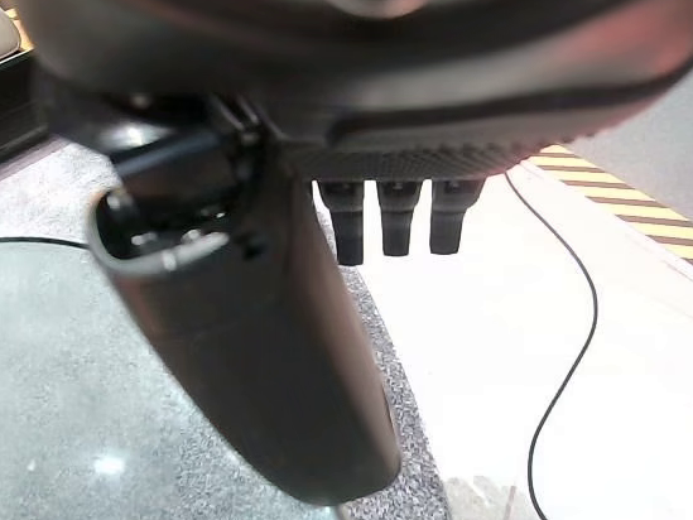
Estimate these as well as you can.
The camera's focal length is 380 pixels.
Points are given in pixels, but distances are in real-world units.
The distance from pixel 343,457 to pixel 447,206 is seventy-nine millimetres.
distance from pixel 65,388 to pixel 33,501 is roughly one hundred forty-four millimetres
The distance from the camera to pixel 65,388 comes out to five hundred thirty-two millimetres.
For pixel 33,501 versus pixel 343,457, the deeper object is pixel 33,501.
